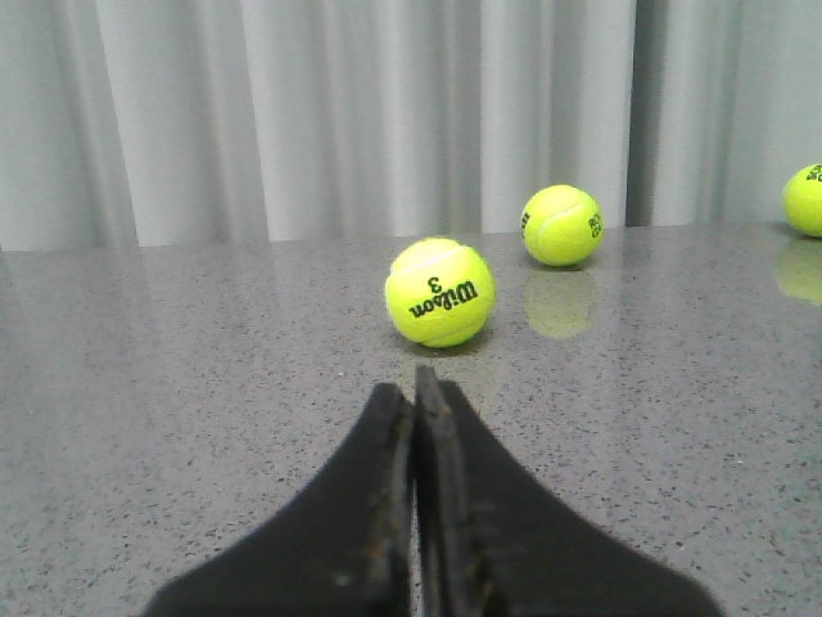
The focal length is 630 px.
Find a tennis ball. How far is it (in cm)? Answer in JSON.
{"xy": [441, 292], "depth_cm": 36.4}
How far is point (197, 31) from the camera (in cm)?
63.5
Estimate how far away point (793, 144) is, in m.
0.636
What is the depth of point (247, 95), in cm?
64.3
